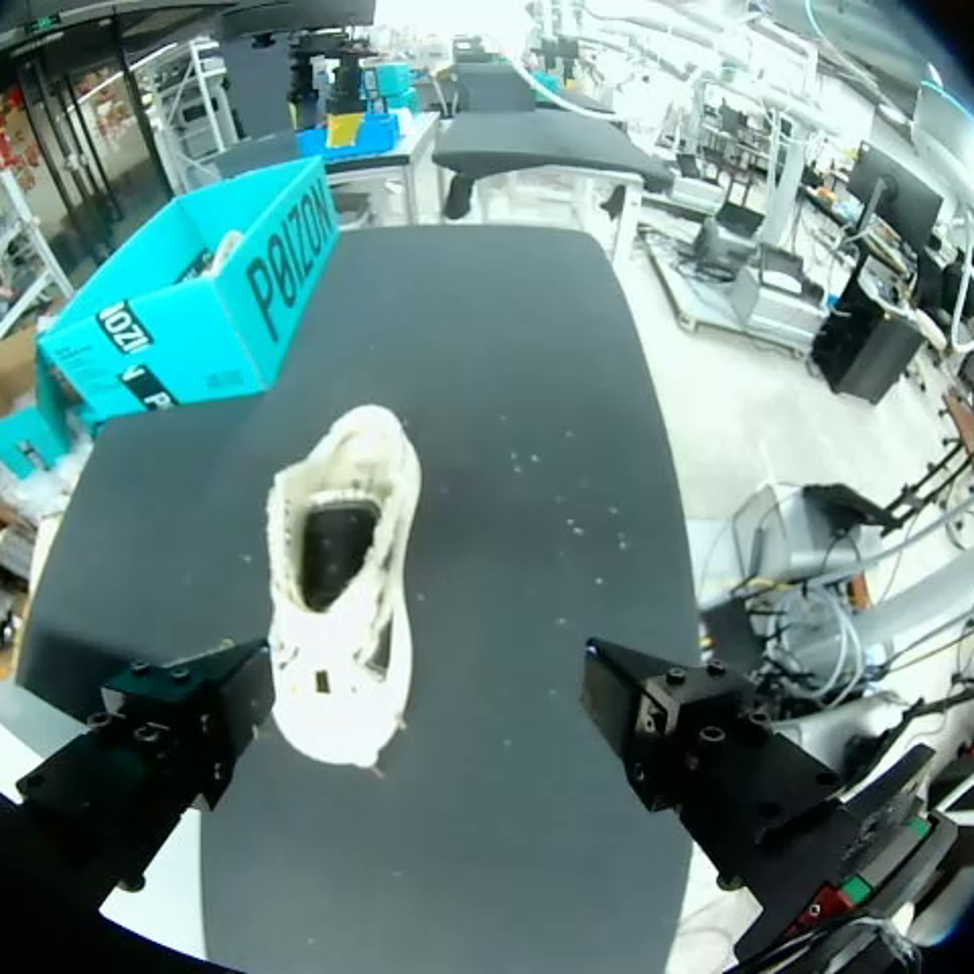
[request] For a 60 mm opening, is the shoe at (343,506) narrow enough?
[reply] no
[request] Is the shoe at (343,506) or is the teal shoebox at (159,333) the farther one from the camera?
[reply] The teal shoebox is deeper.
